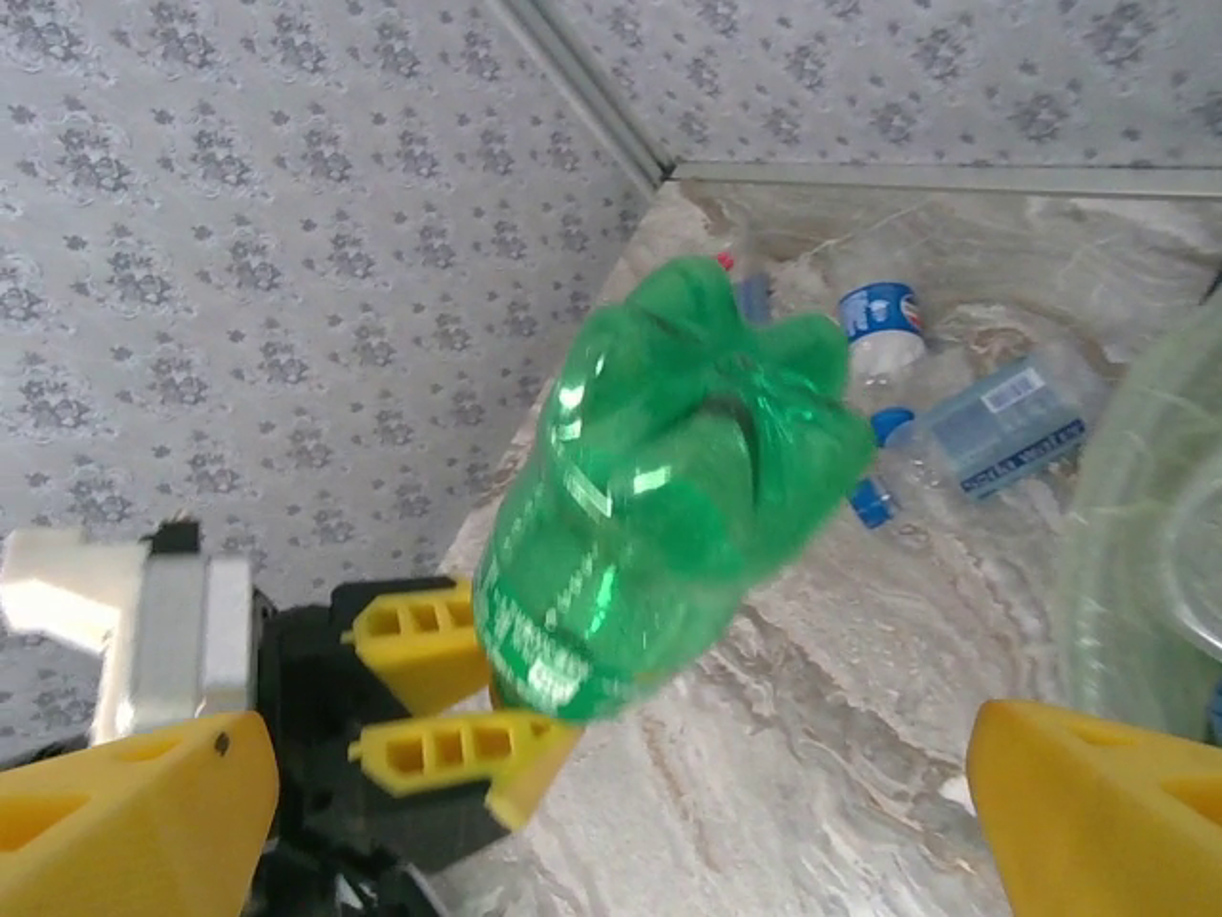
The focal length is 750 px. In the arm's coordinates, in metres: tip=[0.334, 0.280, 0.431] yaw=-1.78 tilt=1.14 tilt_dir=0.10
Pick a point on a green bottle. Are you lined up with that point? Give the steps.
Green bottle: at (697, 440)
Where the gripper would land if it went straight down: (1079, 904)
Error right in the picture: about 0.009 m (measured in the arm's xy plane; from this camera angle, the point appears left of the landing spot)
Error up in the picture: about 0.050 m
Picture right, in the arm's axes = (cos(yaw), sin(yaw)) = (cos(-1.78), sin(-1.78)) = (-0.208, -0.978)
Picture up, in the arm's axes = (-sin(yaw), cos(yaw)) = (0.978, -0.208)
Move = error right * picture right + error up * picture up = 0.009 * (-0.208, -0.978) + 0.050 * (0.978, -0.208) = (0.047, -0.019) m
Goal = tip + move = (0.334, 0.280) + (0.047, -0.019) = (0.381, 0.261) m
Distance to move = sqrt(0.047^2 + (-0.019)^2) = 0.051 m
Lined up (within 0.02 m)? 0.051 >= 0.02, so no
